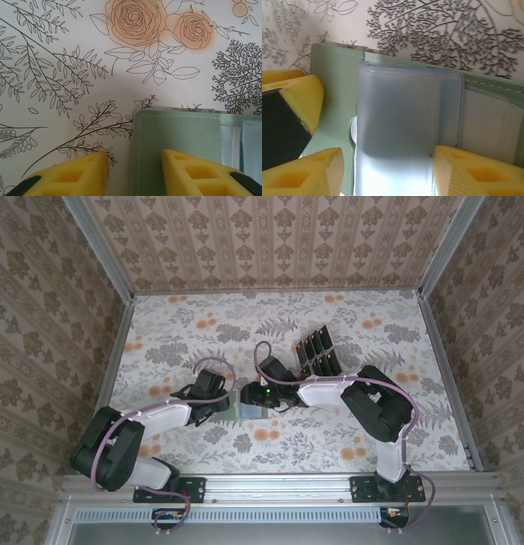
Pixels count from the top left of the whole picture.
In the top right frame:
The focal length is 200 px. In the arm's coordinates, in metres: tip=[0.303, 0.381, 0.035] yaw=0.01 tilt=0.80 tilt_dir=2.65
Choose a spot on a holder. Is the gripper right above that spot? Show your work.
Holder: pixel (336, 89)
Going straight down, the gripper lands at: (400, 150)
Offset right in the image: about -0.063 m
Offset up in the image: about 0.024 m
Image right, in the arm's axes = (cos(yaw), sin(yaw)) = (cos(0.01), sin(0.01)) = (1.000, 0.010)
Image up, in the arm's axes = (-sin(yaw), cos(yaw)) = (-0.010, 1.000)
Move = offset right * image right + offset up * image up = -0.063 * (1.000, 0.010) + 0.024 * (-0.010, 1.000) = (-0.063, 0.023) m
Target = tip + move = (0.303, 0.381) + (-0.063, 0.023) = (0.240, 0.404) m
Length of the move = sqrt((-0.063)^2 + 0.023^2) = 0.067 m
Lined up (within 0.02 m)? 0.067 >= 0.02, so no
